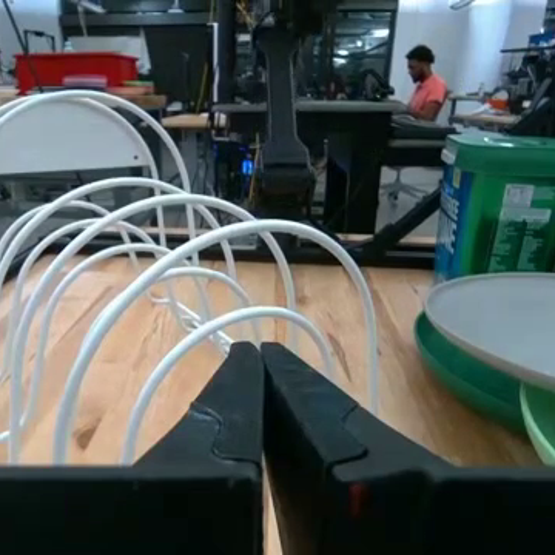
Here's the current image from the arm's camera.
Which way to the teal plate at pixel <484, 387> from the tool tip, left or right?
Right.
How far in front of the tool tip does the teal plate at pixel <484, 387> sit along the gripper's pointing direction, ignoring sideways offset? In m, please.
About 0.239 m, forward only.
